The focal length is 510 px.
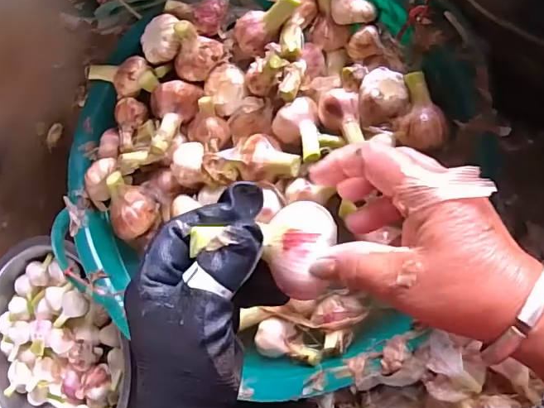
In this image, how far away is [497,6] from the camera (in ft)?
1.294

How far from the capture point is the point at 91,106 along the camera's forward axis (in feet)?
2.205

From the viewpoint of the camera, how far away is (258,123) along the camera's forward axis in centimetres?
63.5

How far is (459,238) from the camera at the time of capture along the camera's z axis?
21.2cm

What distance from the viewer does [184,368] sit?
9.68 inches

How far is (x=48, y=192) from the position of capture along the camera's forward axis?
2.972 feet

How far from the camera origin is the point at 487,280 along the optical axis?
204mm
